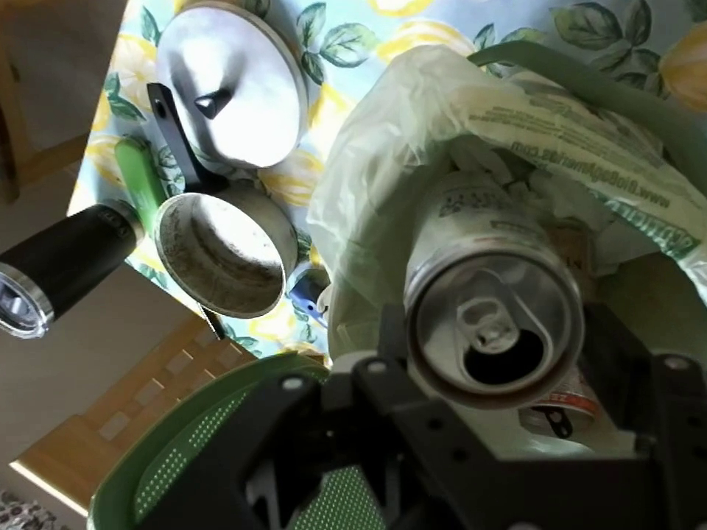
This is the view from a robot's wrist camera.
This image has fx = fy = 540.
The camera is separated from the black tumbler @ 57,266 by 617 mm.
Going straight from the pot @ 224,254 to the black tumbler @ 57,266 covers 178 mm.
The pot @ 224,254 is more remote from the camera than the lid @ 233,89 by 166 mm.
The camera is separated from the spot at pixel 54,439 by 819 mm.
